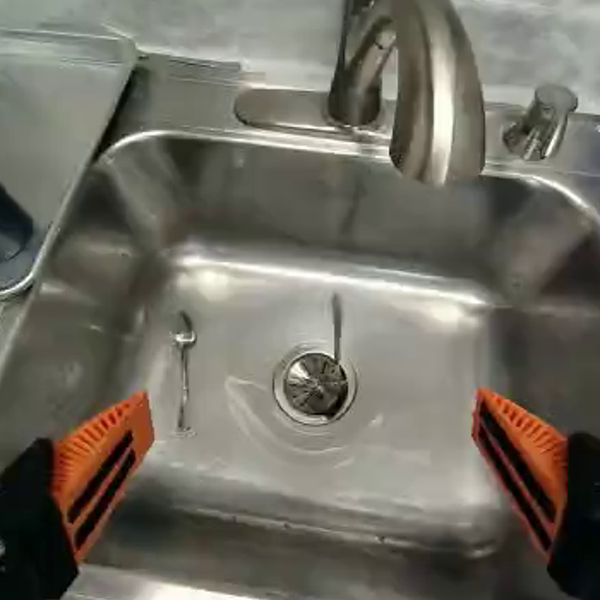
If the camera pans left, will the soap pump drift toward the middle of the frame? no
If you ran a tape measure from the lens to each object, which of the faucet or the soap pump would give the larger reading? the soap pump
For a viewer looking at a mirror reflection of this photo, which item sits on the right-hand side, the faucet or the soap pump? the faucet
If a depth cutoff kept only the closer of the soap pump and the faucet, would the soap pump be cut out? yes
